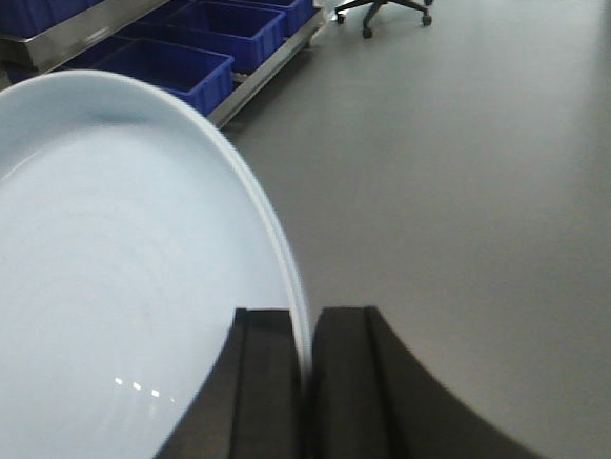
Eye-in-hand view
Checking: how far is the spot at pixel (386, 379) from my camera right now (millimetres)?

88

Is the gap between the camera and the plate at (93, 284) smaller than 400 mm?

Yes

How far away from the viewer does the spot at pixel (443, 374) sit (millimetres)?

1276

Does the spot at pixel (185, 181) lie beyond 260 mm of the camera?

No

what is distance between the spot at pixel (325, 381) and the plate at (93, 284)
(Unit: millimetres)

112

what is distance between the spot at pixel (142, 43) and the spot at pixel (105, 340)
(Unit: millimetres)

2353

